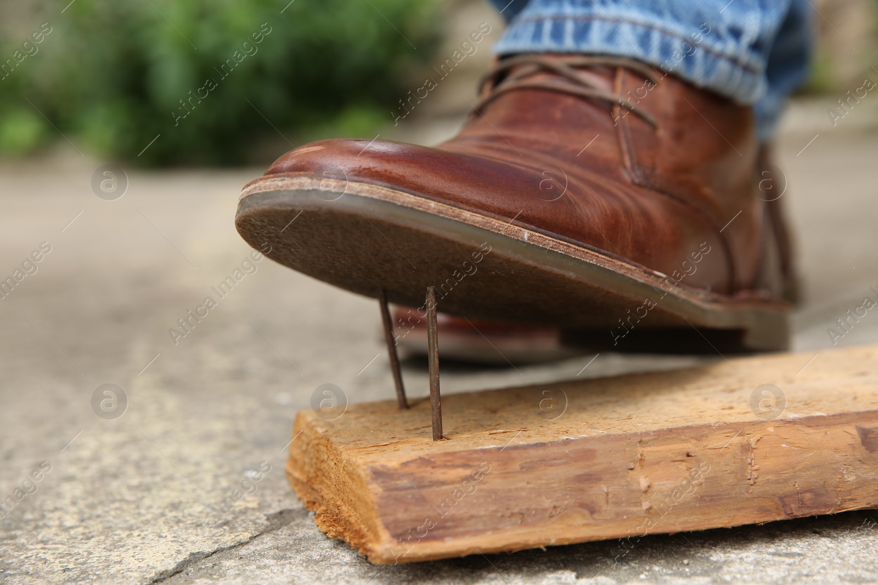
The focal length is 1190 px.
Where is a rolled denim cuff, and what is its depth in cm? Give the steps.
Pixel: (643, 44)
Edge pixels: (513, 20), (764, 70)
Size in the image = √((764 − 513)² + (70 − 20)²) = 256 px
Actual size ≈ 14.0 cm
Depth = focal length × actual size / size in the image = 1190 × 14.0 / 256 = 65.1 cm
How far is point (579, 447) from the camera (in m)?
0.516
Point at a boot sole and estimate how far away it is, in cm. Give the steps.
Pixel: (485, 267)
Edge pixels: (240, 206), (784, 338)
Size in the image = √((784 − 240)² + (338 − 206)²) = 560 px
Actual size ≈ 25.6 cm
Depth = focal length × actual size / size in the image = 1190 × 25.6 / 560 = 54.4 cm
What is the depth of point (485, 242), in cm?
51.4
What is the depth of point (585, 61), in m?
0.650
